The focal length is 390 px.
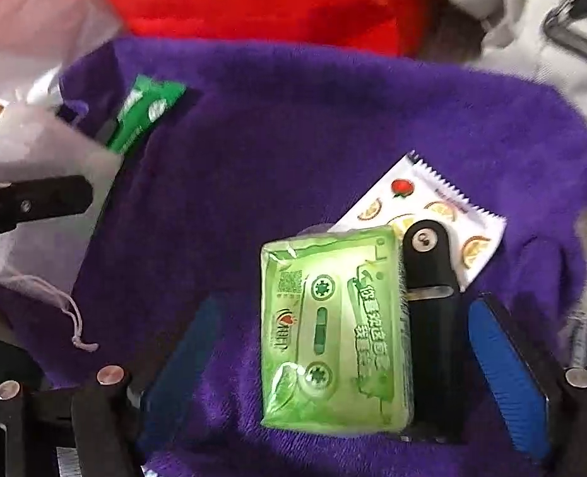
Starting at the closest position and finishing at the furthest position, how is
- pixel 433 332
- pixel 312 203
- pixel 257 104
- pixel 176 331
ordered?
pixel 176 331, pixel 433 332, pixel 312 203, pixel 257 104

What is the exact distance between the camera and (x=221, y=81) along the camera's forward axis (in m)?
0.23

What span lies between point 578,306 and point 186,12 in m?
0.28

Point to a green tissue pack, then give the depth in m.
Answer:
(331, 327), 0.133 m

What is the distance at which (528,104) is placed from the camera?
0.14m

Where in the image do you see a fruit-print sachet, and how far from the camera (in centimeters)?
(431, 214), 16.6 centimeters

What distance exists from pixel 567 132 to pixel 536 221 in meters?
0.04

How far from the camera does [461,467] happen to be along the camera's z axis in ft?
0.37

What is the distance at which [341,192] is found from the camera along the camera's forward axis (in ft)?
0.61

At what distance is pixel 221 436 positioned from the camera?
0.15m

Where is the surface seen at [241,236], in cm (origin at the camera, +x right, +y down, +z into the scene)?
(-2.6, -0.1, 19.4)

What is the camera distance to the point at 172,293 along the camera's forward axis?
191 millimetres

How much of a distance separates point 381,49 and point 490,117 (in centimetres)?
7.0

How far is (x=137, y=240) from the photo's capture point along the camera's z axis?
0.691ft

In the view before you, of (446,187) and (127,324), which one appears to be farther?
(127,324)

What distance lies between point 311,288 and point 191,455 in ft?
0.28

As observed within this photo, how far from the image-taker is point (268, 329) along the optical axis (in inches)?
5.72

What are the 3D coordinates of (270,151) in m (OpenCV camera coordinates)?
(-0.013, -0.048, 0.210)

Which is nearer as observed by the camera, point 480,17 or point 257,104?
point 480,17
